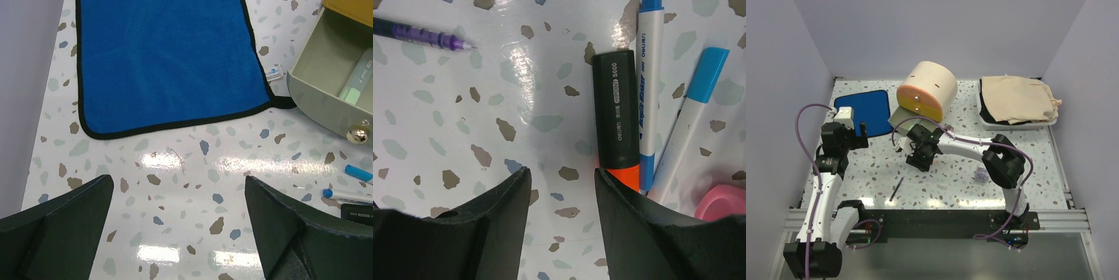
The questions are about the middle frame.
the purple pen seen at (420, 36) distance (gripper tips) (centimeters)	11.6
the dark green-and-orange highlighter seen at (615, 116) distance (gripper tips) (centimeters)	4.8
